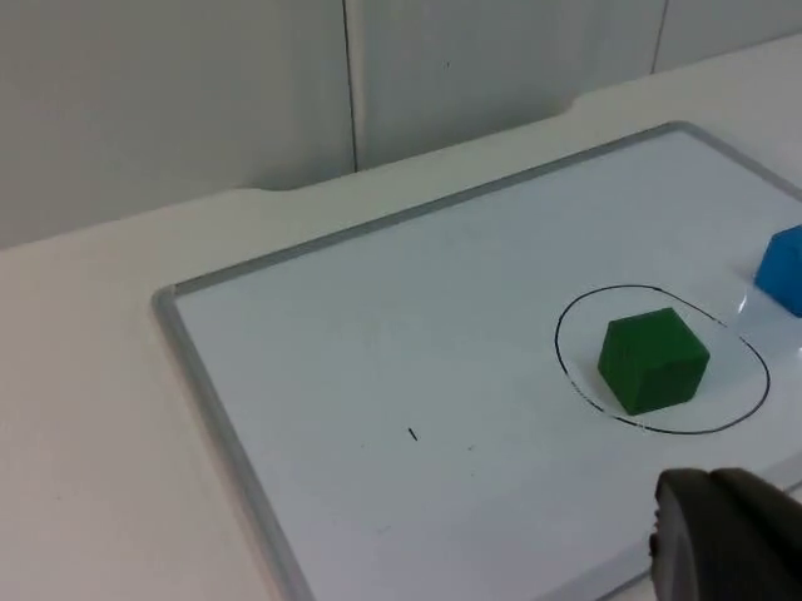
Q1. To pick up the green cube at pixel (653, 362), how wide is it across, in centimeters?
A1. 7.5 cm.

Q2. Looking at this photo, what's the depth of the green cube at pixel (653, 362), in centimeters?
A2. 51.4 cm.

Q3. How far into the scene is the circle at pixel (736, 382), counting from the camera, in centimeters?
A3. 56.4 cm.

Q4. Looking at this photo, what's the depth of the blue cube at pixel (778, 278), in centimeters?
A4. 61.8 cm.

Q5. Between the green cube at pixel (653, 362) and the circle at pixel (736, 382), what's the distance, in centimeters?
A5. 9.2 cm.

